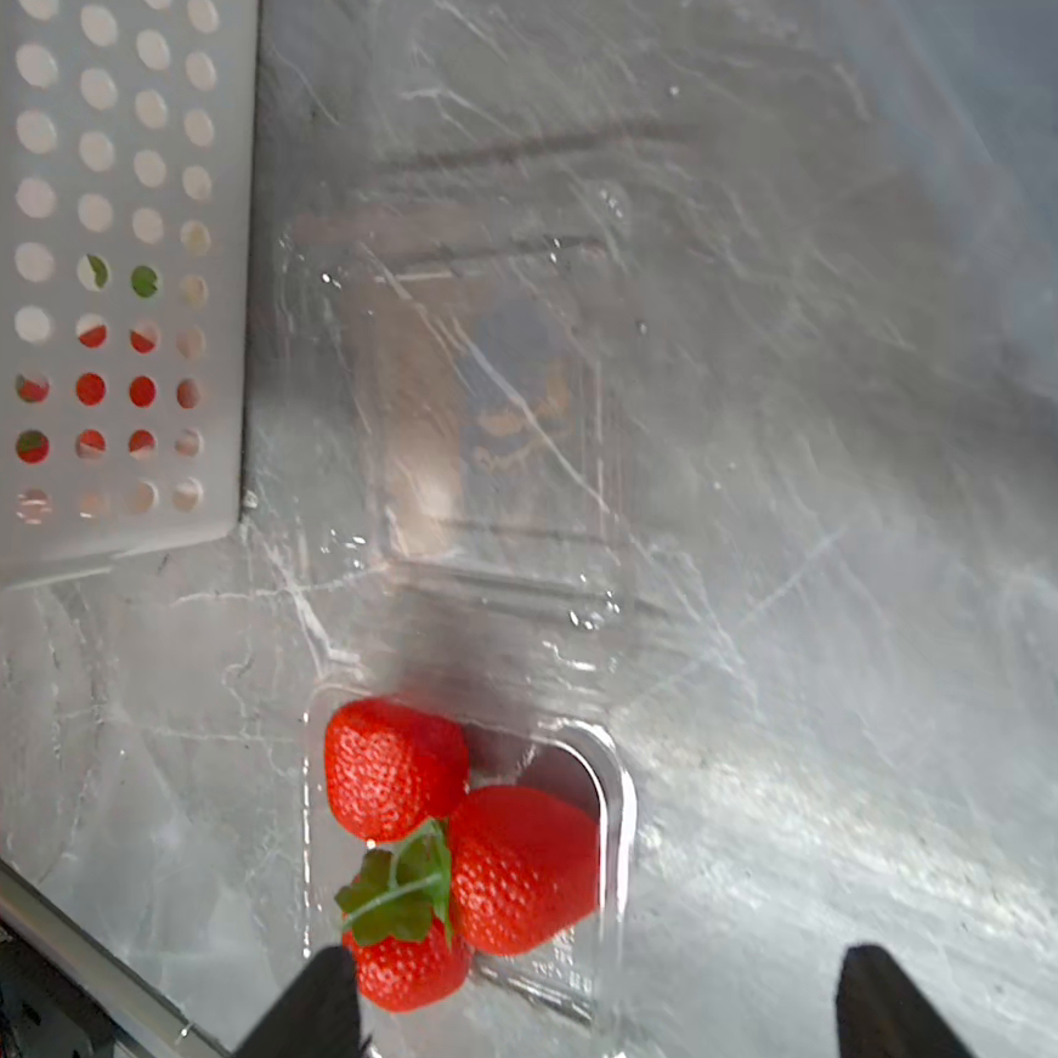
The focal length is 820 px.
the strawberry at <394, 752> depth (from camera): 8 in
